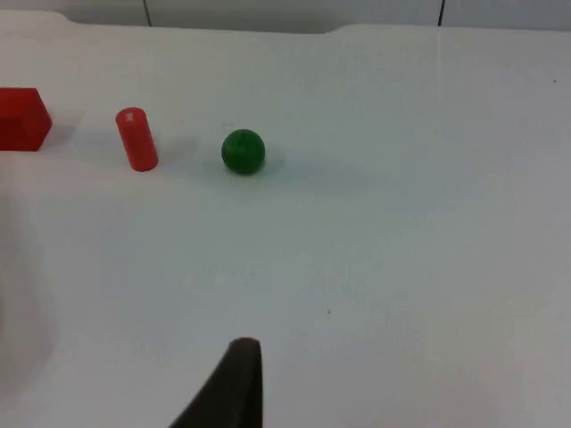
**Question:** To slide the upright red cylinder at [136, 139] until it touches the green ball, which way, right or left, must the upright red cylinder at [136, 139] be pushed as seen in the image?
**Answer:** right

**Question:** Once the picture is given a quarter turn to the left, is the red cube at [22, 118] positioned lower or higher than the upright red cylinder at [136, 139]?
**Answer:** lower

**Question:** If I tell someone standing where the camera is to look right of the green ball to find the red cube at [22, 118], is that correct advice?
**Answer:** no

